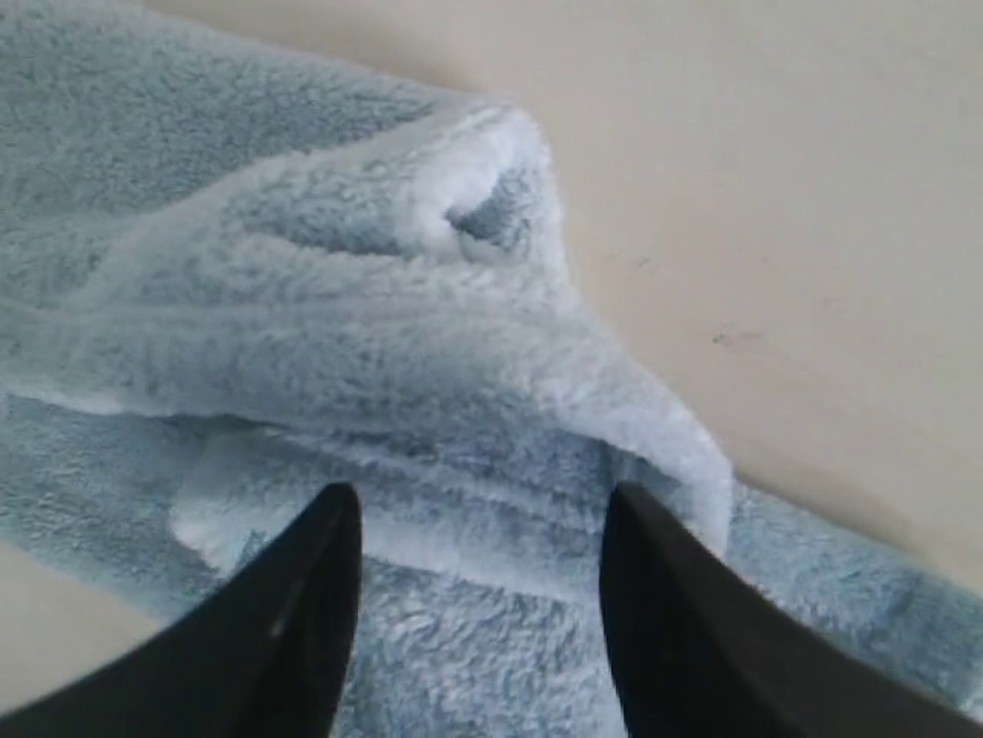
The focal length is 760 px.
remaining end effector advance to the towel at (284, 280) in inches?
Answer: 1.1 in.
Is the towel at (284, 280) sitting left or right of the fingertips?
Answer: Left.
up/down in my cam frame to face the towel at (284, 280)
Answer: Up.
